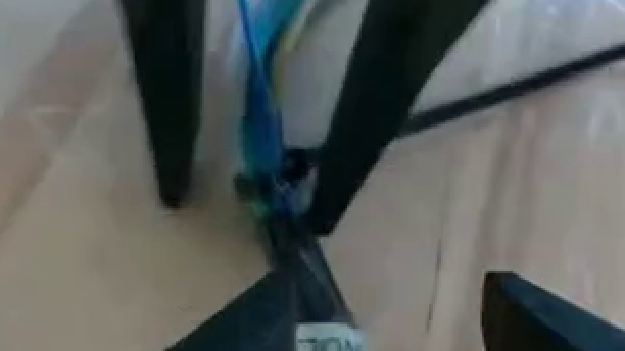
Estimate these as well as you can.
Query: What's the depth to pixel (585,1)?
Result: about 195 mm
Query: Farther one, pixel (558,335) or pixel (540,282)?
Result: pixel (540,282)
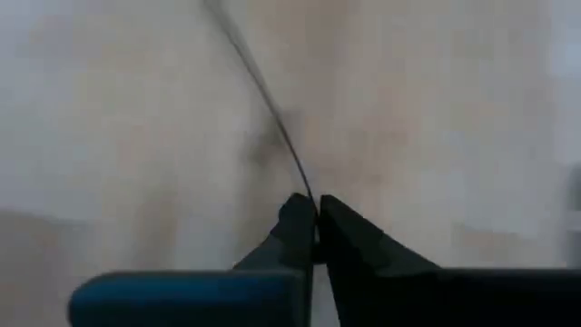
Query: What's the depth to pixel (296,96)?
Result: about 115 mm
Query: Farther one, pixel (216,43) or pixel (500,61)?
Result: pixel (500,61)
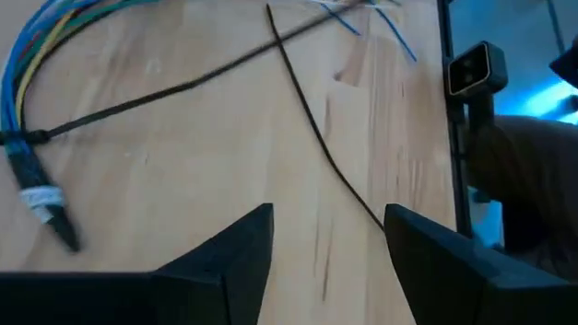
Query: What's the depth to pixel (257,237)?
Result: about 81 mm
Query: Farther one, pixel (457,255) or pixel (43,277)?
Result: pixel (457,255)
